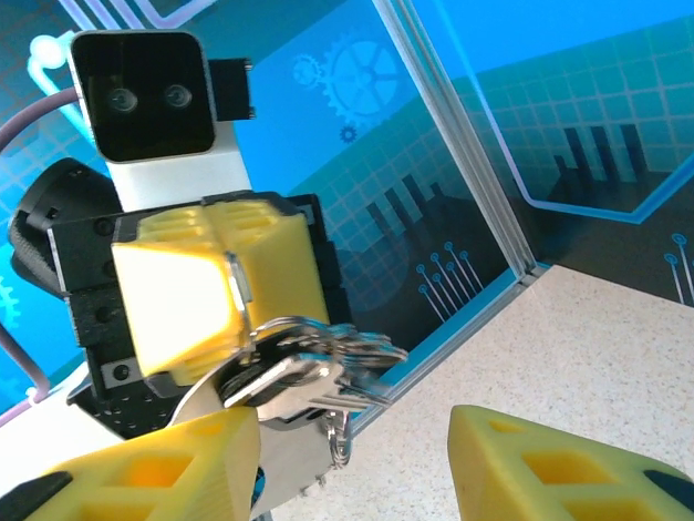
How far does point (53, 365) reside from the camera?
26.43 inches

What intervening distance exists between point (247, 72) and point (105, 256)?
0.087m

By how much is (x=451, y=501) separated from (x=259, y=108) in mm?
646

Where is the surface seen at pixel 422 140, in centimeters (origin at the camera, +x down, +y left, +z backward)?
(-22.0, -13.8, -79.5)

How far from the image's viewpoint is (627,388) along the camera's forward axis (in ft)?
1.884

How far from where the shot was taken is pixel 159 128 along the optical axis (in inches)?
6.10

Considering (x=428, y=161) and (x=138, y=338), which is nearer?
(x=138, y=338)

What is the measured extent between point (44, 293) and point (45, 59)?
32.9 centimetres

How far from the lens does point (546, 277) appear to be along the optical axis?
32.74 inches

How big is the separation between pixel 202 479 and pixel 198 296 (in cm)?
4.2

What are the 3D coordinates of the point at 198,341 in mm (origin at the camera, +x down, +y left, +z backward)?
(18, 33, -97)

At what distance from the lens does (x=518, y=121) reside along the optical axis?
0.675 metres

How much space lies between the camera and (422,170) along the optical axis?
0.810 m

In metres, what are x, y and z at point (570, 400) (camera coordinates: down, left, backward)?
(0.198, -0.316, -0.606)

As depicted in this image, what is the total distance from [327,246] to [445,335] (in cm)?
74.7

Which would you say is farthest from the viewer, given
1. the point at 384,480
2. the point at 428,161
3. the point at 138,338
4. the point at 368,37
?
the point at 428,161

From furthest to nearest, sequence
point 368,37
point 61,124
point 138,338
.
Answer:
point 368,37
point 61,124
point 138,338

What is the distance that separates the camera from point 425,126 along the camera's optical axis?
0.791 meters

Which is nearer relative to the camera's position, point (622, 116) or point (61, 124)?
point (622, 116)

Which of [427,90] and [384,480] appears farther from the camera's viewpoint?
[427,90]

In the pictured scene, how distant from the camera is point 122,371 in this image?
0.161m

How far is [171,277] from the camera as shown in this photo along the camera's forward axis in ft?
0.322

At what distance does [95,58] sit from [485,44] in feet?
2.029
